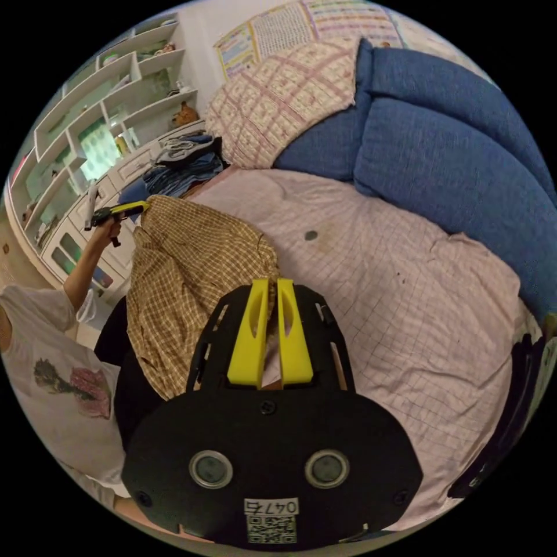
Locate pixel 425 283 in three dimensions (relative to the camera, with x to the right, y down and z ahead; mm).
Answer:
(265, -1, 230)

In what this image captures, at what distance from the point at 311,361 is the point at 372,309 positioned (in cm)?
21.0

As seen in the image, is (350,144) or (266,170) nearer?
(350,144)

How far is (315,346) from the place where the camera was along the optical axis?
0.237 feet

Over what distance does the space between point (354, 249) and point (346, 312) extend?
136 mm

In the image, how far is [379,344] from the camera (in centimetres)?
20.1

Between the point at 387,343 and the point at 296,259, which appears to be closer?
the point at 387,343

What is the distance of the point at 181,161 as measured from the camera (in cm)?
56.0

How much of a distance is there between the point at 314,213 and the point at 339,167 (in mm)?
220

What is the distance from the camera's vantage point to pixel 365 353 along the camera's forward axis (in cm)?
19.9

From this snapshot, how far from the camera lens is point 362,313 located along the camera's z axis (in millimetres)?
231

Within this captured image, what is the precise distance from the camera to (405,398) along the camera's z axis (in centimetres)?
15.0

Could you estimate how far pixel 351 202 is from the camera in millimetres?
385

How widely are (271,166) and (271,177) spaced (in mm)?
82

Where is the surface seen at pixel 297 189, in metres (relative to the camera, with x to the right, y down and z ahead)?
(0.050, -0.295, 0.462)

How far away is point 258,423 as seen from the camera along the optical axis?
40 mm

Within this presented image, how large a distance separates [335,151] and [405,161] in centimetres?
22.0

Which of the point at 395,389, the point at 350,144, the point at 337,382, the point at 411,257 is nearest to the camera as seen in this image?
the point at 337,382

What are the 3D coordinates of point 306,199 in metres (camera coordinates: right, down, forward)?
(0.071, -0.235, 0.420)

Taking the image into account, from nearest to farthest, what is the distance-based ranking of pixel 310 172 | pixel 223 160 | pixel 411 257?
pixel 411 257 < pixel 310 172 < pixel 223 160

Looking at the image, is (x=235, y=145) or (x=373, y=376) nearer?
(x=373, y=376)

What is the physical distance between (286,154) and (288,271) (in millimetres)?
472

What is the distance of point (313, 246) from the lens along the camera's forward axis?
12.67 inches
